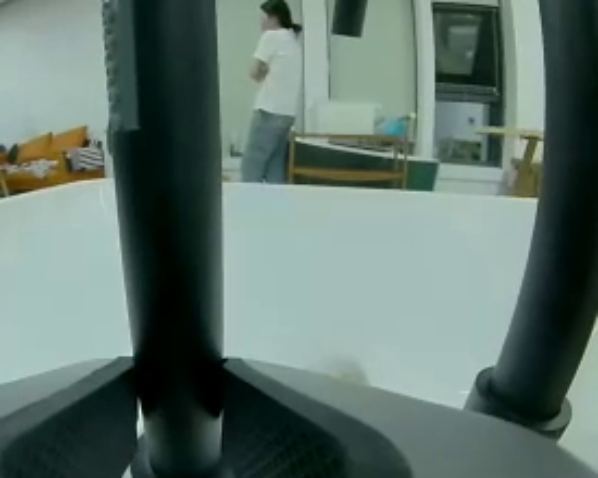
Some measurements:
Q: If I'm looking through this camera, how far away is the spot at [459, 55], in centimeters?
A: 269.6
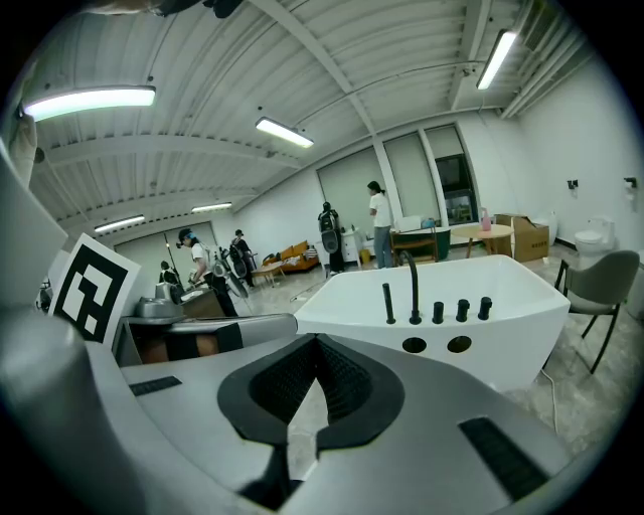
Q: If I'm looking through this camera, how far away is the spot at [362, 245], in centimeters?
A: 345.6
